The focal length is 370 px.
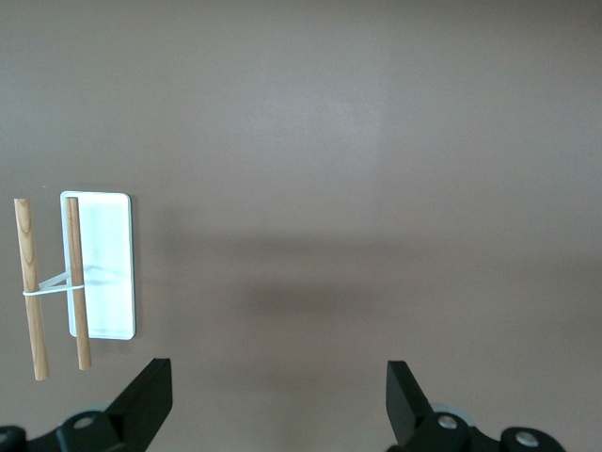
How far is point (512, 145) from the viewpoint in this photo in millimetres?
539

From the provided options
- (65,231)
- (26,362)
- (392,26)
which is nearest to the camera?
(392,26)

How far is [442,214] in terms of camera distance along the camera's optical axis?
558mm

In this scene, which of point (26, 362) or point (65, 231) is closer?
point (65, 231)

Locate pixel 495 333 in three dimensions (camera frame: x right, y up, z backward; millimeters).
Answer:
(311, -168, -588)

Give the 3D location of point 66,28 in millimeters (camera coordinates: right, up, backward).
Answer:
(-345, 292, -525)

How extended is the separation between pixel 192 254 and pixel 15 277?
0.296 metres

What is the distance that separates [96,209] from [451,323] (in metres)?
0.591

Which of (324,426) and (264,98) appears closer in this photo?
(264,98)

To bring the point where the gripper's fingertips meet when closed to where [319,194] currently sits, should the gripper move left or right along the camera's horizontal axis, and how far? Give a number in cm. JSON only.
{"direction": "right", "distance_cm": 3.4}

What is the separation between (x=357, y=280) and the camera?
57.8 cm

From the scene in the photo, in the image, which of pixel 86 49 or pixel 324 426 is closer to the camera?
pixel 86 49

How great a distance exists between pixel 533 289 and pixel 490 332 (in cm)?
9.6

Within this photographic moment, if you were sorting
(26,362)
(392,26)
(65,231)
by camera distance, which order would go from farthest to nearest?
(26,362), (65,231), (392,26)

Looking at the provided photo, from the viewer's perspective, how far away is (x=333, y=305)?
58.5 cm

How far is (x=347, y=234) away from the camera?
566 mm

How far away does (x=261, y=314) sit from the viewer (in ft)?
1.939

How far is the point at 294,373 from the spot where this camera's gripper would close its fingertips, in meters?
0.477

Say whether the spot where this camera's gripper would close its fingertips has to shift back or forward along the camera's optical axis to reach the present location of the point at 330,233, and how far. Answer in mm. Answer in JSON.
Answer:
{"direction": "forward", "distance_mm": 402}

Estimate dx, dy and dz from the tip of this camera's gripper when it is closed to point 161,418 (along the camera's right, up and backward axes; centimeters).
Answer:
(-4.5, -1.0, 2.5)

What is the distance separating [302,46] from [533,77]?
0.337 m

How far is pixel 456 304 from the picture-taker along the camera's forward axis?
58.1 cm

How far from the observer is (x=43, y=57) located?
1.748ft

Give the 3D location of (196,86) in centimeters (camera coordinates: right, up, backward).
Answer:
(-15.9, 21.2, -53.4)

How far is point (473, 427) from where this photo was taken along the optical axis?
106mm

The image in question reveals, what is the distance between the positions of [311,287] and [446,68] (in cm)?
38.3

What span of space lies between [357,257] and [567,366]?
0.395m
